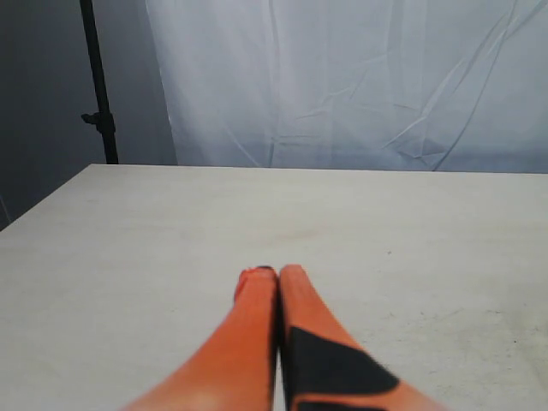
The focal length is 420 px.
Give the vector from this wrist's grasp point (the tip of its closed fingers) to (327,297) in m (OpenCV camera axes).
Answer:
(0.052, 0.077, 0.294)

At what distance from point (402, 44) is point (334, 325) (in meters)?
0.657

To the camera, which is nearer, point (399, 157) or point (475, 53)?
point (475, 53)

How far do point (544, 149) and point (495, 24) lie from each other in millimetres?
230

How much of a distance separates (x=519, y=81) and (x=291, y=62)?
35.8 cm

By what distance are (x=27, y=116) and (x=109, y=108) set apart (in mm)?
286

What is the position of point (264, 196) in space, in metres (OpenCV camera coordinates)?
(-0.012, 0.015, 0.607)

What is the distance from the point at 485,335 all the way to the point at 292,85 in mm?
482

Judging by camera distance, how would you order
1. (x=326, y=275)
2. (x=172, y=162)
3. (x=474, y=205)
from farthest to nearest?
1. (x=172, y=162)
2. (x=474, y=205)
3. (x=326, y=275)

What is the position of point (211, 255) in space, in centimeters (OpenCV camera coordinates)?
(-6.9, 7.9, 47.9)

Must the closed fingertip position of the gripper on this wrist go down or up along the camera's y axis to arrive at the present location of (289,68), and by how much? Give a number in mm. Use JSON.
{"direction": "up", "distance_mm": 227}

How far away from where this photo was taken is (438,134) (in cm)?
72.0

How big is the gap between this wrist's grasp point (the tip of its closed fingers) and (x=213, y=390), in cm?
5.8

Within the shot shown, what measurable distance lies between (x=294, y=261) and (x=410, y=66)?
1.301ft

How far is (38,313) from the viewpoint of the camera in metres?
0.403

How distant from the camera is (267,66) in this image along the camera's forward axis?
27.77 inches

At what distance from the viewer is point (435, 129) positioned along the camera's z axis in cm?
71.8

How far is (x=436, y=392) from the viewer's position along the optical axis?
31.8 centimetres

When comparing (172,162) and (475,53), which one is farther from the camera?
(172,162)

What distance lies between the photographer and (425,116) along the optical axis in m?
0.710

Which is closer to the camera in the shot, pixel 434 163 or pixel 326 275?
pixel 326 275

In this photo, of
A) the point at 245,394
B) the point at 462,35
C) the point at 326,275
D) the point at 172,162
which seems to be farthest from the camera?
the point at 172,162

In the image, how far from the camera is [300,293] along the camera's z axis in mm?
98

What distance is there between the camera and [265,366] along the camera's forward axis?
0.071 metres

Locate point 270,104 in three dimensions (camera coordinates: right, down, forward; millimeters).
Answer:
(-4, -143, 734)

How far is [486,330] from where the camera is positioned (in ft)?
1.223

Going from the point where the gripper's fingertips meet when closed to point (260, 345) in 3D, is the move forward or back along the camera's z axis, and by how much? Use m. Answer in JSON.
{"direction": "back", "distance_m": 0.042}
